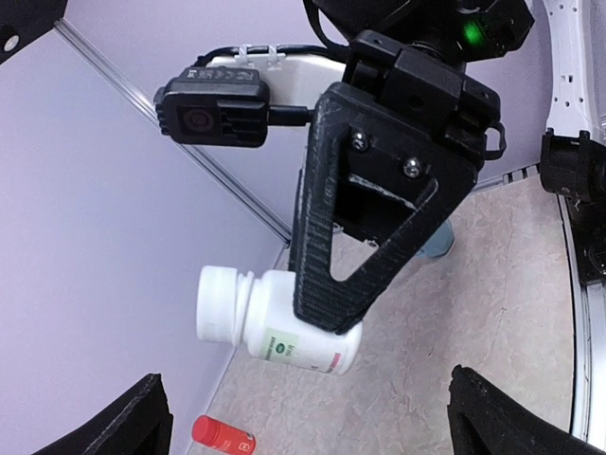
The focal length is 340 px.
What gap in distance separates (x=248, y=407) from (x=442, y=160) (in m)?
0.64

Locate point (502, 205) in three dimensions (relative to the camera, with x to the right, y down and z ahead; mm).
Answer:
(329, -38, 489)

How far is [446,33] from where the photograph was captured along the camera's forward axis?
16.9 centimetres

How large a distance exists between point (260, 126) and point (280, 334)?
3.69 inches

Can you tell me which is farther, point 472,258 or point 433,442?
point 472,258

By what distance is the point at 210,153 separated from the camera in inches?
34.12

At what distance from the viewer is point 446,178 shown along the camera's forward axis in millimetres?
109

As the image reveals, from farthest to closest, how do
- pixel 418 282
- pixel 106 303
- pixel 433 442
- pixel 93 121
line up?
1. pixel 93 121
2. pixel 106 303
3. pixel 418 282
4. pixel 433 442

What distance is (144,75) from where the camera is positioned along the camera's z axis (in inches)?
28.14

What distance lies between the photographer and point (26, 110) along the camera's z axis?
562 millimetres

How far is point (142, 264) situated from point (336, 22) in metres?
0.69

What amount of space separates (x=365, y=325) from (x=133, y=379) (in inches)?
20.20

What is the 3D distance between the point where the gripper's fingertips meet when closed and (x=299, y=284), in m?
0.03

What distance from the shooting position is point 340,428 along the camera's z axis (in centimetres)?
43.2

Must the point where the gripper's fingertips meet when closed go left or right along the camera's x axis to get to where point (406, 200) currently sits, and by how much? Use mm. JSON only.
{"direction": "right", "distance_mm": 37}

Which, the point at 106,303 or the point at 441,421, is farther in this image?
the point at 106,303

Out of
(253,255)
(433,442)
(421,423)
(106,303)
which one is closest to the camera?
(433,442)

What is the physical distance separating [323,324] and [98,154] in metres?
0.80

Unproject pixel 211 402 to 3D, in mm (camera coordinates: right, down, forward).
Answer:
(-219, 413, 701)

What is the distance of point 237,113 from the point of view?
13.9 centimetres

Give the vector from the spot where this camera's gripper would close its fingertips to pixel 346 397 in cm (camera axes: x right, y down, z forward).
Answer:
(6.3, 20.9, 37.4)

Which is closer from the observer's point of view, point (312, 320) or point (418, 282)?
point (312, 320)

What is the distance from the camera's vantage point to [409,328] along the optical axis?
0.48 m

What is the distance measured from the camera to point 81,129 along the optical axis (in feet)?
2.17

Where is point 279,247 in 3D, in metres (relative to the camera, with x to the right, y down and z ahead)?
(-0.072, 0.058, 0.993)

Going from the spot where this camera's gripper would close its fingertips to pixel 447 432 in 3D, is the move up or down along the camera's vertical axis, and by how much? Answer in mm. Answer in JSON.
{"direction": "down", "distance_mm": 193}

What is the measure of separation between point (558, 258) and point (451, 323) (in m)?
0.18
